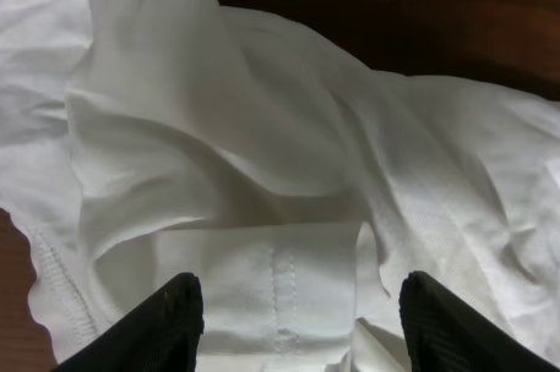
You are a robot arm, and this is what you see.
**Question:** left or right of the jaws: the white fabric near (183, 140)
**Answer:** left

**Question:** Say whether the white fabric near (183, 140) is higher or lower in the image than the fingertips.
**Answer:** higher

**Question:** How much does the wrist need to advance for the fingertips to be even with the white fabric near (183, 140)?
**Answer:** ~30 mm

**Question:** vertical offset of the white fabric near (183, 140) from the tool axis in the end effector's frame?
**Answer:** up 27 mm

